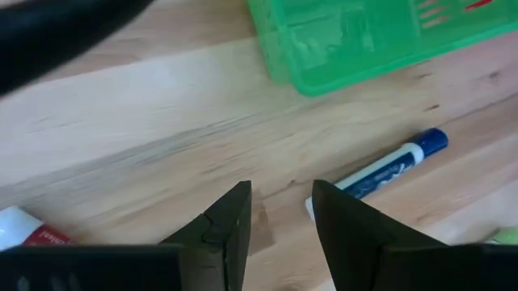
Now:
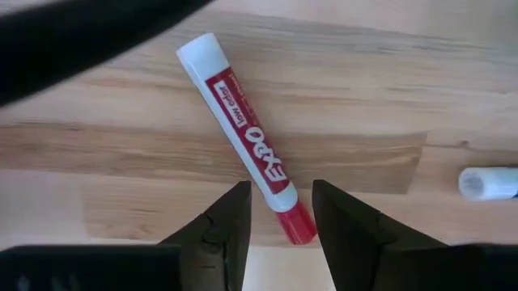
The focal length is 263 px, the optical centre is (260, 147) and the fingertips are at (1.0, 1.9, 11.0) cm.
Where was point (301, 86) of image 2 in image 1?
[125, 206]
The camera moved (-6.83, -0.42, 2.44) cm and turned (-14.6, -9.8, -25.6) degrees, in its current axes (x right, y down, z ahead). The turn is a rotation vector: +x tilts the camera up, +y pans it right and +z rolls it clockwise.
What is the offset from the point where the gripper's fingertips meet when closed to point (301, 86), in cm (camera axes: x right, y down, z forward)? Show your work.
Match in image 1: (125, 206)
Lens distortion: small
Corrected for the turn = (125, 206) rotated by (14.6, 9.8, 25.6) degrees = (179, 88)
Parallax in x = 179 - 301 = -122 px
Pixels from centre = 179 - 260 = -81 px
Depth = (focal length × move right - pixels from centre × move ahead) / parallax = (263 × (-6.83) - (-81) × 2.44) / (-122) = (-1796.29 - (-197.64)) / (-122) = -1598.65 / (-122) = 13.1 cm
Right of the camera = (x - centre x) × depth / focal length = (301 - 260) × 13.1 / 263 = 2.0 cm
Down from the camera = (y - centre y) × depth / focal length = (86 - 147) × 13.1 / 263 = -3.0 cm
From the fingertips = (right, down, depth) - fingertips = (2.0, -3.0, 13.1) - (1.0, 1.9, 11.0) = (1.0, -4.9, 2.1) cm
If I closed now, would that point be between the fingertips? no
